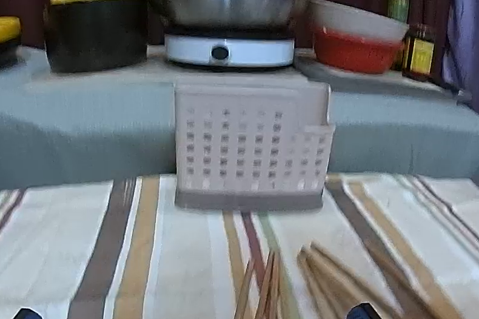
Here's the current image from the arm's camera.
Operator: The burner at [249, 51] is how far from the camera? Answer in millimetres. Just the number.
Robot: 581
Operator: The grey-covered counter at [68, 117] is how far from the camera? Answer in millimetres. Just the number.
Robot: 556
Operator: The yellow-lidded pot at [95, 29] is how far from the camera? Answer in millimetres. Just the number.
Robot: 605
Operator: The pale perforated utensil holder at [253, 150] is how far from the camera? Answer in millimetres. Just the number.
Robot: 408
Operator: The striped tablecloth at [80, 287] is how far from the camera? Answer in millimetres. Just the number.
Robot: 324
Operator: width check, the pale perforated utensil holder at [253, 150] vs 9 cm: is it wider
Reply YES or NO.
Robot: YES
